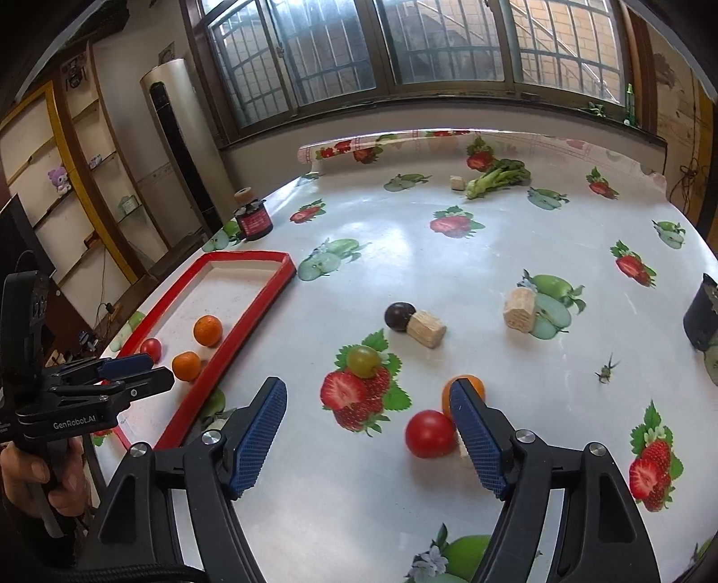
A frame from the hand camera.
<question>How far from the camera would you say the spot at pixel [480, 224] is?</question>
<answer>34.0 cm</answer>
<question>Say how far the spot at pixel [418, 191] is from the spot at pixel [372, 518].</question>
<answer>47.1 cm</answer>
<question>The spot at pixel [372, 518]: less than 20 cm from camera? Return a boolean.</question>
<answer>true</answer>
